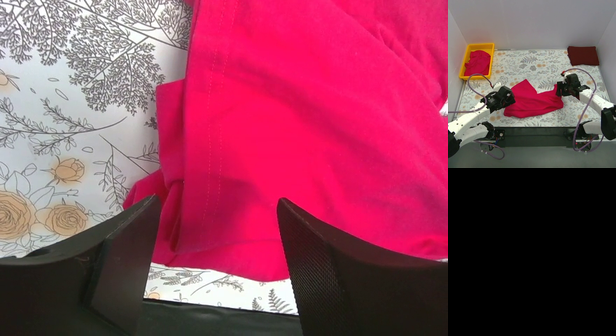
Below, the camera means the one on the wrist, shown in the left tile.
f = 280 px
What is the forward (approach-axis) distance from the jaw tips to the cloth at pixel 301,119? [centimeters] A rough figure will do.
About 6 centimeters, forward only.
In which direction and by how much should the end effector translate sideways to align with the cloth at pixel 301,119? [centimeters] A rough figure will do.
6 centimeters to the right.
